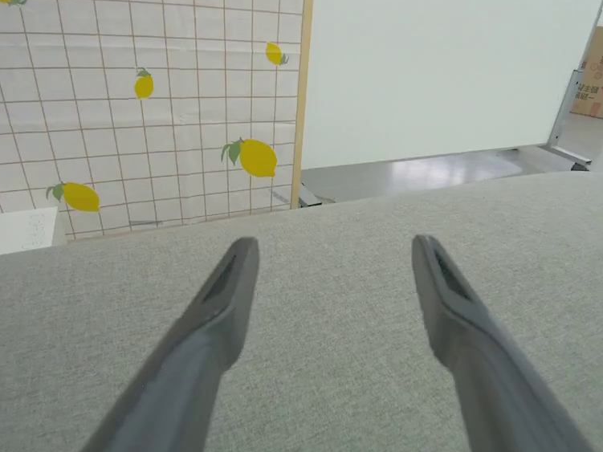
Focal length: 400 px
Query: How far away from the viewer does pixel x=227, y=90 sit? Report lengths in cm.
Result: Roughly 73 centimeters.
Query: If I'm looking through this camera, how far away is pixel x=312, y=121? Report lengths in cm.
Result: Somewhere near 104 centimeters.
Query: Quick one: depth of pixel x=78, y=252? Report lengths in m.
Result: About 0.28 meters from the camera.
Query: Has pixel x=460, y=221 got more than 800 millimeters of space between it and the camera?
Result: No.
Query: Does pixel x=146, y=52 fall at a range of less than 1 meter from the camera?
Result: Yes.
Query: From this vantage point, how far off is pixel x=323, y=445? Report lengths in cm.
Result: Close to 16 centimeters.
